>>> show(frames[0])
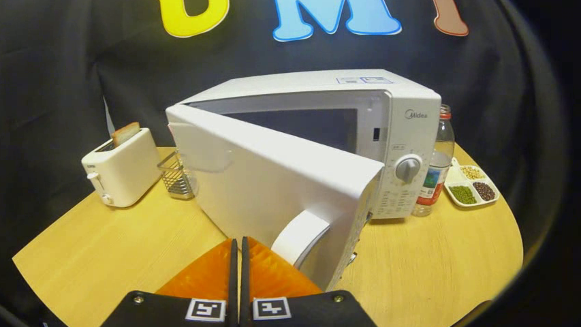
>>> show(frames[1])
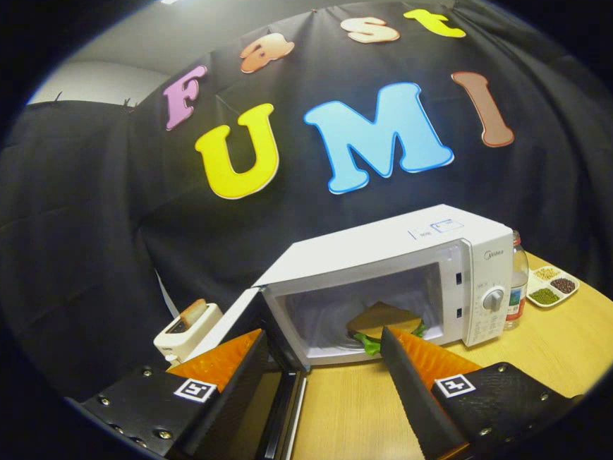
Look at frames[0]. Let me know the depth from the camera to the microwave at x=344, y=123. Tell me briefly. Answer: Around 30.4 cm.
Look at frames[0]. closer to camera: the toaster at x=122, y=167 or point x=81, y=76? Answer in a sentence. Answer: The toaster at x=122, y=167 is closer.
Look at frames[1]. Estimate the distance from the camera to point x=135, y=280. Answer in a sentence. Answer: That's 74.7 cm.
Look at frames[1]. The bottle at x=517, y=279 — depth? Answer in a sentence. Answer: It's roughly 24.6 cm from the lens.
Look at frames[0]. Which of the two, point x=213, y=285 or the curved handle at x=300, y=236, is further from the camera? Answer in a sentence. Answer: The curved handle at x=300, y=236 is farther.
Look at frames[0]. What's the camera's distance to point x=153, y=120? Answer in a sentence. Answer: That's 75.1 cm.
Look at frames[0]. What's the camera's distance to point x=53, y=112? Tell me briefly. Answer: 47.6 cm from the camera.
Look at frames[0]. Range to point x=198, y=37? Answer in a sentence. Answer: I'd say 55.1 cm.
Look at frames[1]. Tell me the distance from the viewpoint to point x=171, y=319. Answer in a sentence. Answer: It's 86.6 cm away.
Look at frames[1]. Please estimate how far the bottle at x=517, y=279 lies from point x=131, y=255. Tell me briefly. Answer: roughly 120.0 cm
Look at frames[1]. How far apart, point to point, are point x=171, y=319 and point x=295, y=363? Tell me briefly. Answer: Around 82.6 cm, point to point.
